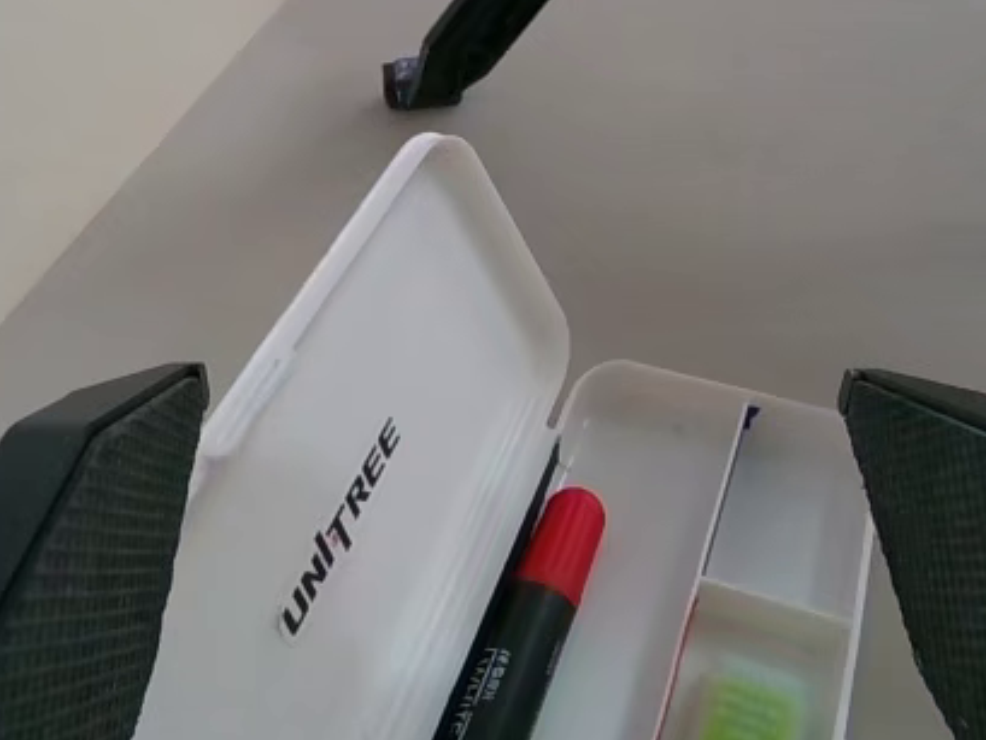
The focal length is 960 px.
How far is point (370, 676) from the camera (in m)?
0.196
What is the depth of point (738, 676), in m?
0.227
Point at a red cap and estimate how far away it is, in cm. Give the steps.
Pixel: (560, 538)
Edge pixels: (538, 528), (596, 553)
Size in the image = sqrt((596 - 538)^2 + (553 - 528)^2) = 63 px
Real size ≈ 1.6 cm
Distance from the camera = focal length * real size / size in the image = 960 * 1.6 / 63 = 24.4 cm
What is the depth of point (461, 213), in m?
0.228
